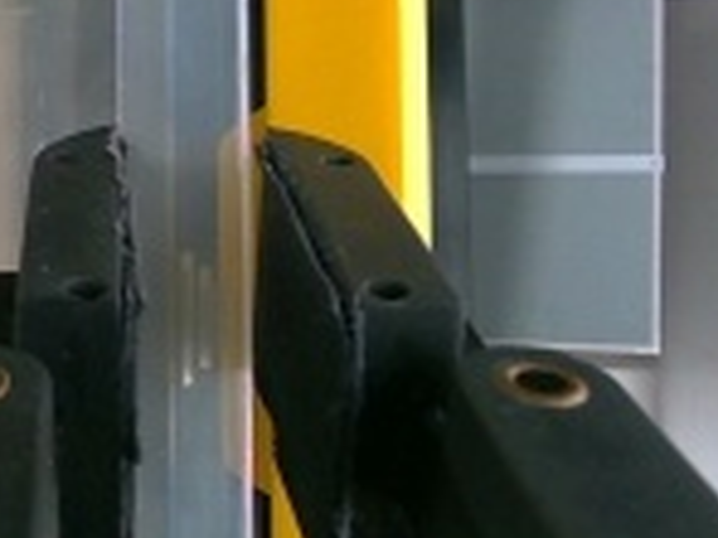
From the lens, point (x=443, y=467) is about 0.08m away.
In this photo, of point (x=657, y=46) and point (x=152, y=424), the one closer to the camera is point (x=152, y=424).
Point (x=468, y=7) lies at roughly 1.82m from the camera.
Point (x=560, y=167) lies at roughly 1.88m from the camera.
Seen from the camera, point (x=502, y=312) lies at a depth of 1.89m.
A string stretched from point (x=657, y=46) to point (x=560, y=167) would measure 0.26m.
